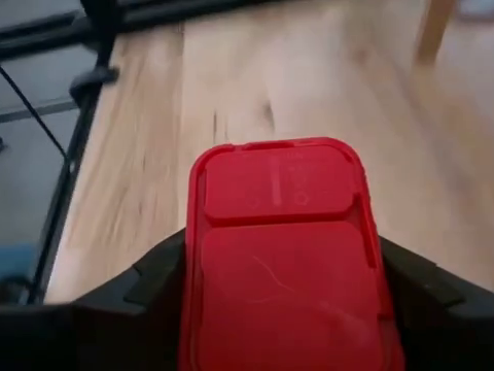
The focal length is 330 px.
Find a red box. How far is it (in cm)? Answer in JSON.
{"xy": [287, 300], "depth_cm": 6.9}
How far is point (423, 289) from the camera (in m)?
0.06
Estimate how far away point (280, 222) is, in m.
0.08
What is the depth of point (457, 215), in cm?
20.2
